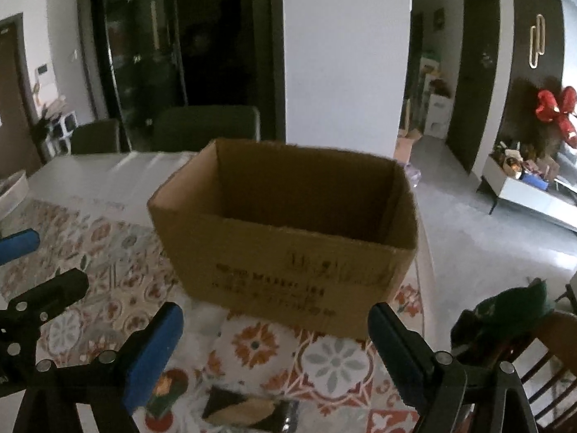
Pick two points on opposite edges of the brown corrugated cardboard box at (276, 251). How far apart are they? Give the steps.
Actual size ≈ 19.6 cm
Edges: (262, 317), (299, 147)
Size in pixels = √((299 − 262)² + (317 − 147)²) = 174 px
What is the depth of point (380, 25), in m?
0.799
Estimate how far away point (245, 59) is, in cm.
123.4
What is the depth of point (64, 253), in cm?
37.2
